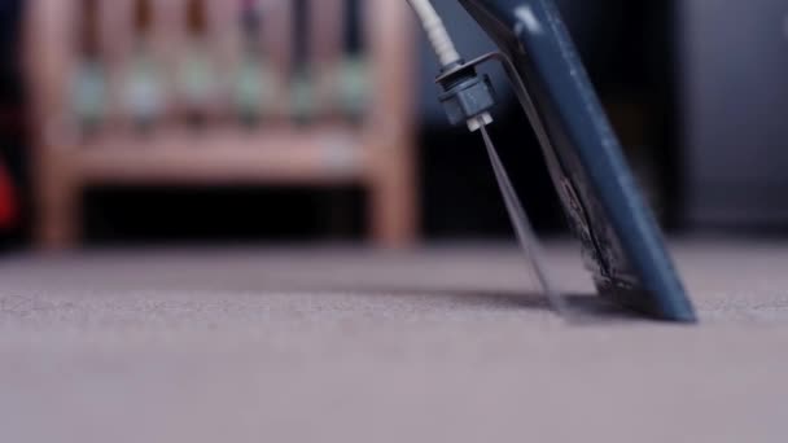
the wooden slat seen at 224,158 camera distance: 2.5 metres
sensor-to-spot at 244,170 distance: 2.5 metres
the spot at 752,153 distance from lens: 2.4 metres
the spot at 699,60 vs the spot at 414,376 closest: The spot at 414,376
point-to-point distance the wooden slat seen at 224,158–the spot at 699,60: 0.9 metres
